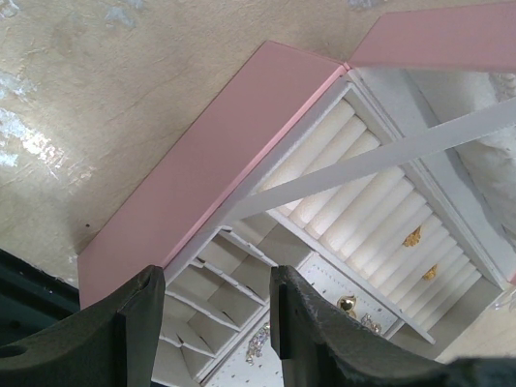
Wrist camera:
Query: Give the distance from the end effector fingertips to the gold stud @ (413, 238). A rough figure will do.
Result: 15cm
